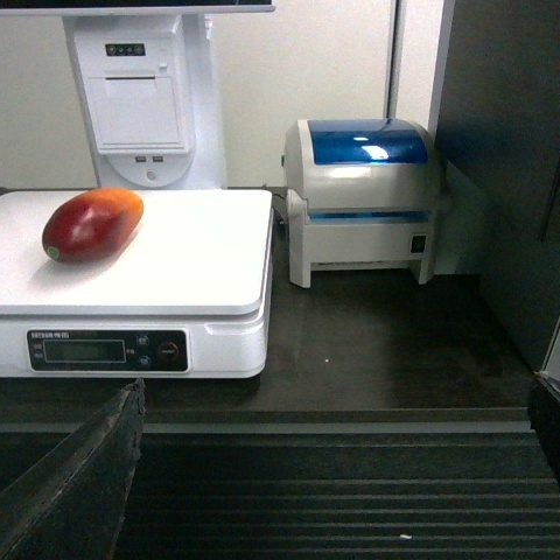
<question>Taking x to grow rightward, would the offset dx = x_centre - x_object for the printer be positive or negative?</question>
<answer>negative</answer>
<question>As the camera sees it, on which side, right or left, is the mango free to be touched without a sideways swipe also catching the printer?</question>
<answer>left</answer>
